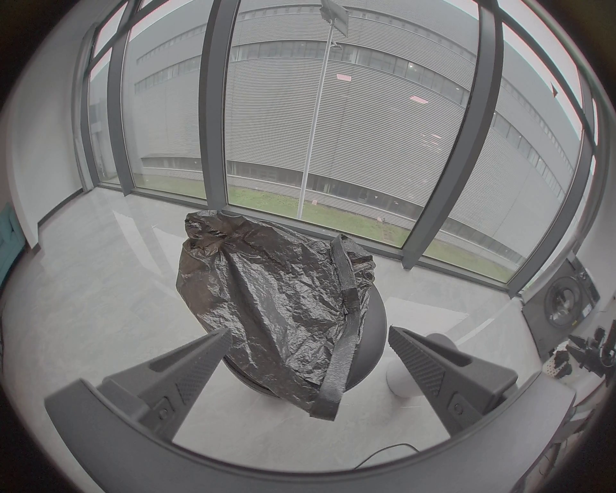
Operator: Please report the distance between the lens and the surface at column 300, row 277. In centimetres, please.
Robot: 27.7 cm.
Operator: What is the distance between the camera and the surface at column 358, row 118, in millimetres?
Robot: 722 mm.
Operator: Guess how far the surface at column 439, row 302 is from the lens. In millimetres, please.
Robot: 865 mm.
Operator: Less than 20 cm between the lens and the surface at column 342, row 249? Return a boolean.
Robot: False
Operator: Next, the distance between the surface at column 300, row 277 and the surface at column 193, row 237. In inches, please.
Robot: 7.9 in.
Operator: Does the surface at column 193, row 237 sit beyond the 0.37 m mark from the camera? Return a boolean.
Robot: False
